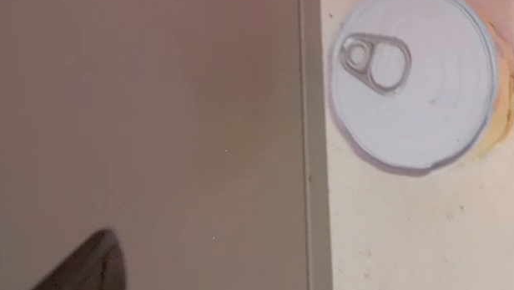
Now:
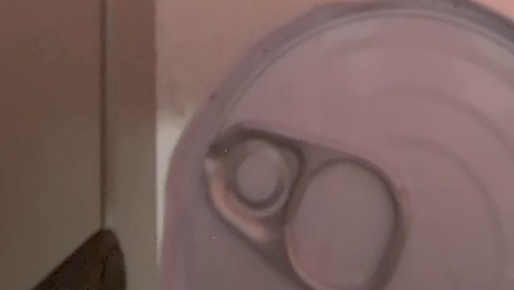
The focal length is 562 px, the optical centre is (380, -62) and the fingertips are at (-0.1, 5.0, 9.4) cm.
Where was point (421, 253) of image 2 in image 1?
[416, 72]
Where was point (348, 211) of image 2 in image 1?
[390, 59]
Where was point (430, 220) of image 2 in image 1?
[418, 60]
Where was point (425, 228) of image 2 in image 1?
[417, 63]
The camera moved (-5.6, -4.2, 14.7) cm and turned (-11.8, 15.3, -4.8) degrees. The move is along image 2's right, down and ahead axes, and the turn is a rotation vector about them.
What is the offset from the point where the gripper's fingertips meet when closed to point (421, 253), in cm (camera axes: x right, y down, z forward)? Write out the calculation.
Same point in image 1: (416, 72)
Lens distortion: small
With the camera's turn undone = (416, 72) rotated by (11.8, -15.3, 4.8) degrees = (258, -49)
Shift in y = -49 - 253 = -302 px
Pixels from centre = -49 - (-62) = 13 px
Depth = (focal length * move down - pixels from centre * move ahead) / shift = (562 * (-4.2) - 13 * 14.7) / (-302) = (-2360.4 - 191.1) / (-302) = -2551.5 / (-302) = 8.4 cm
Right of the camera ≈ 0.6 cm
Down from the camera ≈ 4.4 cm
From the fingertips = (right, down, depth) - fingertips = (0.6, 4.4, 8.4) - (-0.1, 5.0, 9.4) = (0.7, -0.6, -1.0) cm
Between the fingers? maybe
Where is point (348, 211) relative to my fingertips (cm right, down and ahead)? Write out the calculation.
Same point in image 1: (390, 59)
Lens distortion: small
With the camera's turn undone = (390, 59) rotated by (11.8, -15.3, 4.8) degrees = (233, -63)
Shift in y = -63 - 211 = -274 px
Pixels from centre = -63 - (-62) = -1 px
Depth = (focal length * move down - pixels from centre * move ahead) / shift = (562 * (-4.2) - (-1) * 14.7) / (-274) = (-2360.4 - (-14.7)) / (-274) = -2345.7 / (-274) = 8.6 cm
Right of the camera ≈ -0.5 cm
Down from the camera ≈ 3.9 cm
From the fingertips = (right, down, depth) - fingertips = (-0.5, 3.9, 8.6) - (-0.1, 5.0, 9.4) = (-0.4, -1.1, -0.8) cm
Between the fingers? maybe
